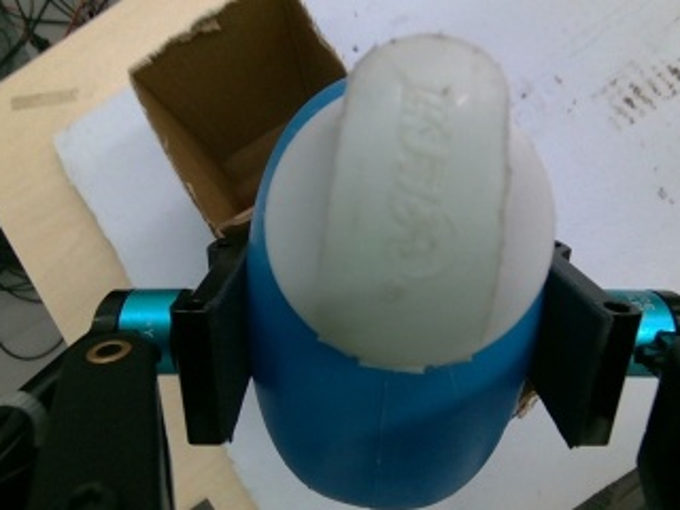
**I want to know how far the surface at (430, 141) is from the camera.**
roughly 62 mm

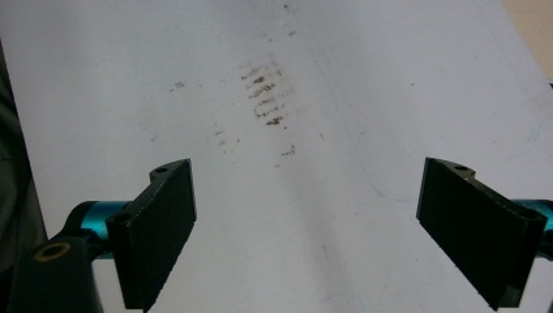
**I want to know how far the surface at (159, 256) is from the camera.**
roughly 76 mm

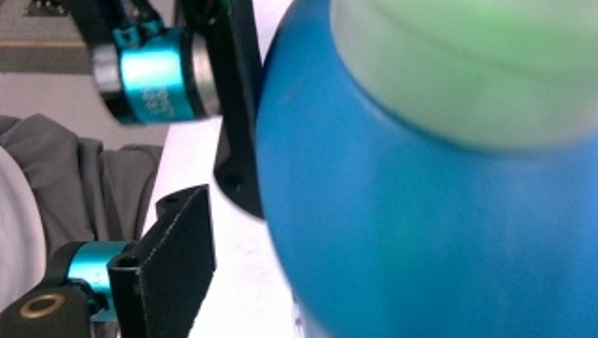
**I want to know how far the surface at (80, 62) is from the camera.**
roughly 1445 mm

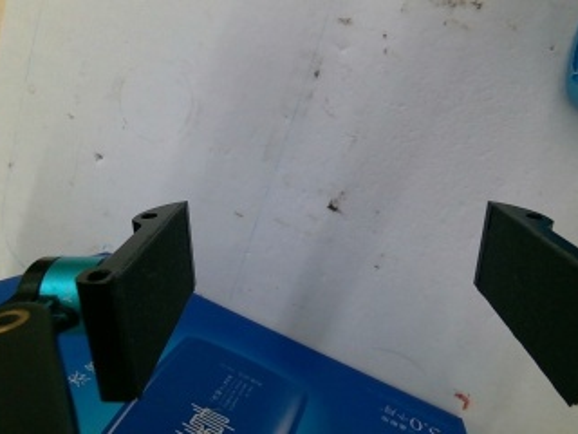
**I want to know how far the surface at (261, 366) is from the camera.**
roughly 201 mm

